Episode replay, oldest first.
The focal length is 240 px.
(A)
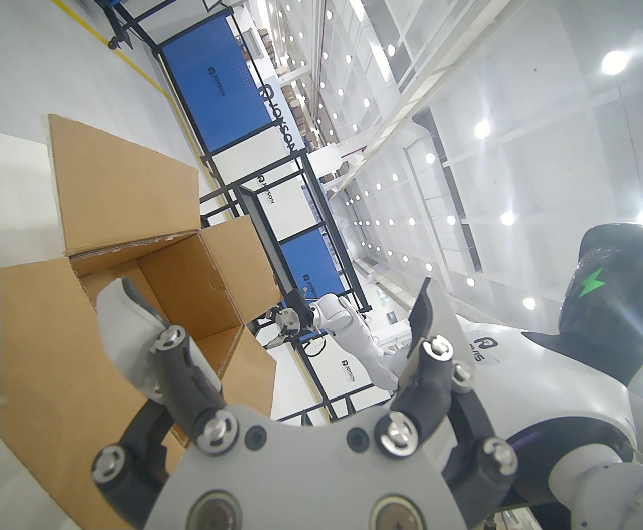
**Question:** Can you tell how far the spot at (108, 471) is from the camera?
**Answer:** 0.2 ft

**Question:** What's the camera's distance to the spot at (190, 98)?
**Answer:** 9.5 ft

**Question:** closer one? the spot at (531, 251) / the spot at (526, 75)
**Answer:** the spot at (526, 75)

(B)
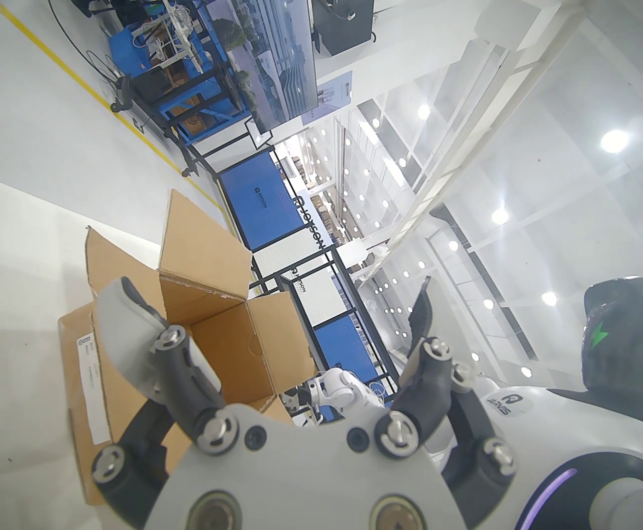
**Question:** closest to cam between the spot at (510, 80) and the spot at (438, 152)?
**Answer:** the spot at (510, 80)

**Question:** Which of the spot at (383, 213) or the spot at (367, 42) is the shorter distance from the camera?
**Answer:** the spot at (367, 42)

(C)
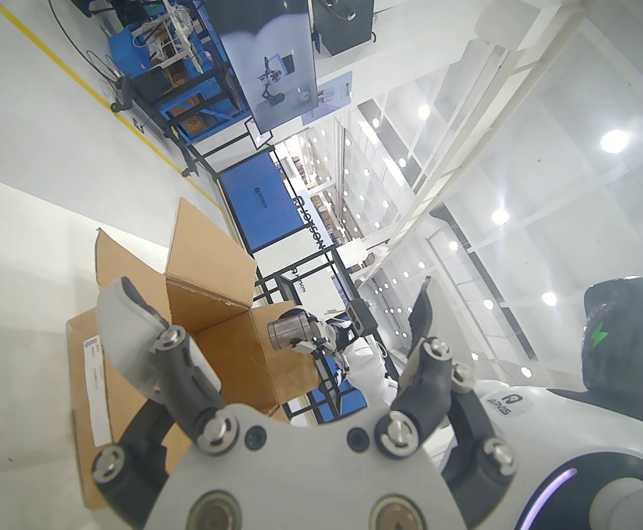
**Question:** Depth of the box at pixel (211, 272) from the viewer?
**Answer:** 1.3 ft

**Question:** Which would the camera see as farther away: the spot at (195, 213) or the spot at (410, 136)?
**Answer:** the spot at (410, 136)

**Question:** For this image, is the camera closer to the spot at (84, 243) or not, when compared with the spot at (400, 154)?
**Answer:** yes

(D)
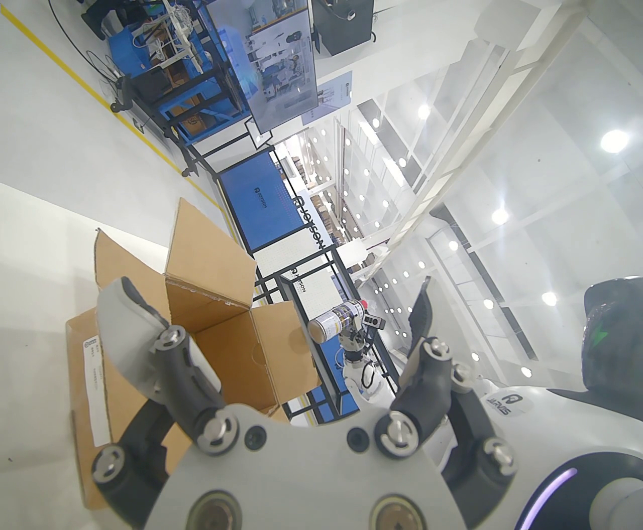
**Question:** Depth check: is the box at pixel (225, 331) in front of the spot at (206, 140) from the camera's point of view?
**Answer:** yes

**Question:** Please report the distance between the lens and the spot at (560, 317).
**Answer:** 12.5 ft

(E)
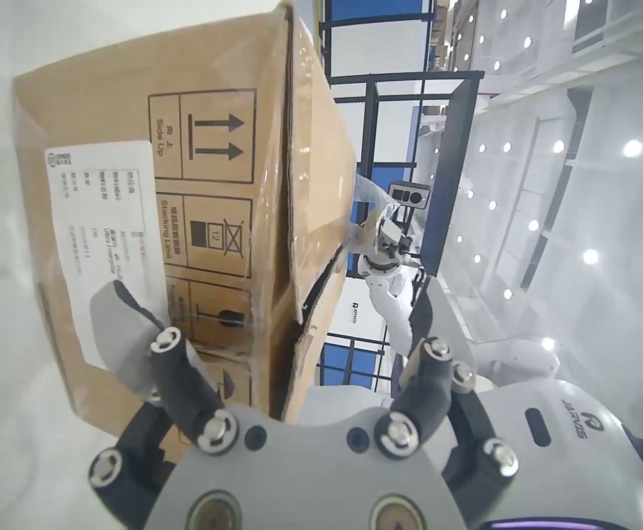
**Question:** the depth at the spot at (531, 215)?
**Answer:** 14.1 ft

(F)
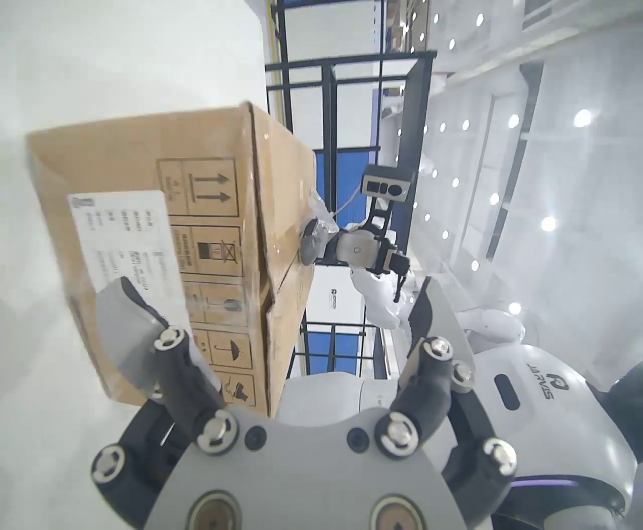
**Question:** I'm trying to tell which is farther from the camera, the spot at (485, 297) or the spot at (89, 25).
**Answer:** the spot at (485, 297)

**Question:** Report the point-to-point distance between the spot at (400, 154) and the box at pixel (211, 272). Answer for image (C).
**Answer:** 19.7 ft

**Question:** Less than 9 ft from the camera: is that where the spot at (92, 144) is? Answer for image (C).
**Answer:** yes

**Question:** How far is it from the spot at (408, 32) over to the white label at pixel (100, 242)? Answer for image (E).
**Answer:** 11.1 ft

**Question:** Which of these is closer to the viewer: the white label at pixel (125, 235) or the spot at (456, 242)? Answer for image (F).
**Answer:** the white label at pixel (125, 235)

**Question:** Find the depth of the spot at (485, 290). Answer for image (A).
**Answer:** 16.1 ft

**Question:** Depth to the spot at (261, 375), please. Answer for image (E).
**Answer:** 0.4 ft

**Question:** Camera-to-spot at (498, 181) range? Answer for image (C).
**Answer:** 14.1 ft

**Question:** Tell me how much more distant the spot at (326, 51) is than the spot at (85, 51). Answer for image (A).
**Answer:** 10.9 ft

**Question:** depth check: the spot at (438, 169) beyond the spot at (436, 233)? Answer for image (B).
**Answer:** no

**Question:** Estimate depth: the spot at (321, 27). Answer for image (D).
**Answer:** 9.1 ft

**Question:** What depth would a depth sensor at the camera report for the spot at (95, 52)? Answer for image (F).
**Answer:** 0.6 ft

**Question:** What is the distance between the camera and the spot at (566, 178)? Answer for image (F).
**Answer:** 11.5 ft

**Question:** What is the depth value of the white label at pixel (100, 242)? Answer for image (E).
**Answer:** 0.4 ft

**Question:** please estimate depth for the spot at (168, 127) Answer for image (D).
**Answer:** 7.9 ft

